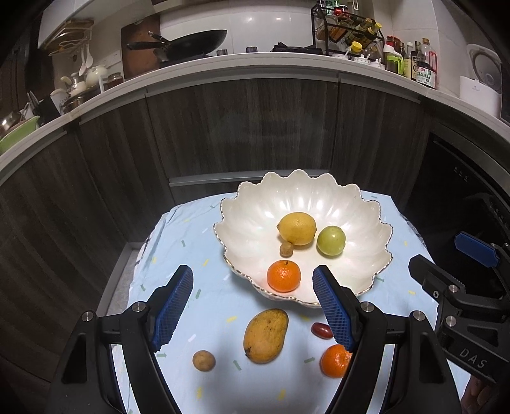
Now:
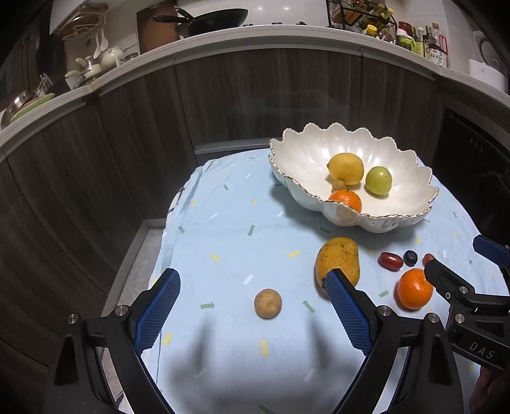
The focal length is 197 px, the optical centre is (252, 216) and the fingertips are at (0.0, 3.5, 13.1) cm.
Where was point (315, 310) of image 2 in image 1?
[242, 369]
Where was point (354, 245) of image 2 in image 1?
[283, 319]
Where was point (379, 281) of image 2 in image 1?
[307, 350]
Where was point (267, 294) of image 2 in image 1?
[200, 356]
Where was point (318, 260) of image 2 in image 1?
[246, 331]
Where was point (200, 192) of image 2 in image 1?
[161, 248]
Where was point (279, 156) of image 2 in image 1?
[231, 216]
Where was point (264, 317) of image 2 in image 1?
[201, 370]
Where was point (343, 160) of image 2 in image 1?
[292, 223]
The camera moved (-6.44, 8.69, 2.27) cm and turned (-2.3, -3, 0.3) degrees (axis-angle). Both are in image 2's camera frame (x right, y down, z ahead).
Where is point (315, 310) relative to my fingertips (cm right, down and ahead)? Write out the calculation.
Same point in image 1: (242, 369)
Lens distortion: too large to triangulate
Estimated depth ≈ 17.2 cm
Right of the camera ≈ 6.3 cm
Down from the camera ≈ 9.4 cm
Offset = (right, down, depth) − fingertips = (6.3, 9.4, 17.2) − (0.0, 3.5, 13.1) = (6.3, 5.9, 4.1) cm
Between the fingers? no
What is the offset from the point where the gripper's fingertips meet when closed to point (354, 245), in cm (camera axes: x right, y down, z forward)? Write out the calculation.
Same point in image 1: (283, 319)
Lens distortion: too large to triangulate
Estimated depth ≈ 19.8 cm
Right of the camera ≈ 11.5 cm
Down from the camera ≈ 3.2 cm
Offset = (right, down, depth) − fingertips = (11.5, 3.2, 19.8) − (0.0, 3.5, 13.1) = (11.5, -0.3, 6.7) cm
Between the fingers? no
